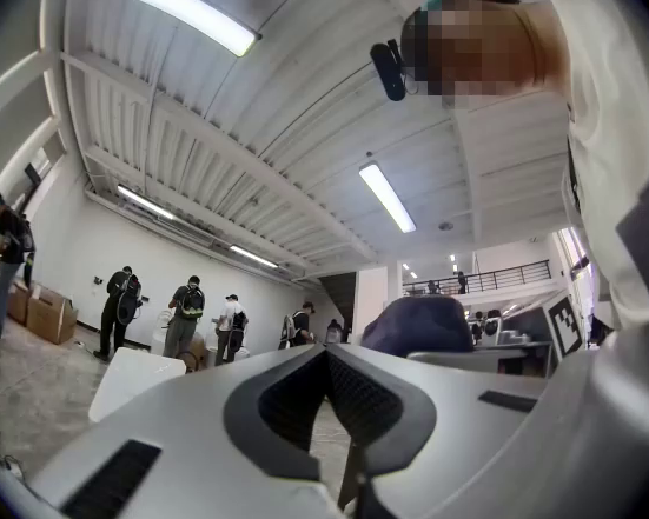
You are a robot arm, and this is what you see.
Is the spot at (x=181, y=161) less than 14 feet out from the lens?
yes
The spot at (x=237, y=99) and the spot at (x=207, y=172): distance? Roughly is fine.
4 feet
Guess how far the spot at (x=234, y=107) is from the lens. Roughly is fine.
4 feet
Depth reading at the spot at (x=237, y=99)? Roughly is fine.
4 feet
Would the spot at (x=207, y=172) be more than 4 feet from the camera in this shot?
yes
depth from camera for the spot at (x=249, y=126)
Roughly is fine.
5 feet
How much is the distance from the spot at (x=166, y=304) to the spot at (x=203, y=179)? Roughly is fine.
10 feet
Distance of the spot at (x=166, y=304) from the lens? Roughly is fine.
10 feet
